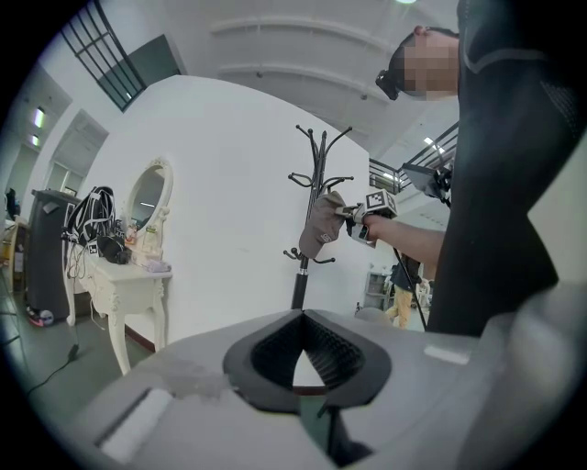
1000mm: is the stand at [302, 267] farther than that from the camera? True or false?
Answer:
False
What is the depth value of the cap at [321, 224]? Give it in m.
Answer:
Approximately 0.491m
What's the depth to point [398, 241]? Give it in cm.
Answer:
Approximately 31.5cm
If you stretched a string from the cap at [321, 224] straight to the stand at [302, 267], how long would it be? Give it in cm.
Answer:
Approximately 20.9cm
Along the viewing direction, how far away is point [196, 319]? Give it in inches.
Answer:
Approximately 27.2in
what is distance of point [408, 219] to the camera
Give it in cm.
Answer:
Approximately 305.7cm
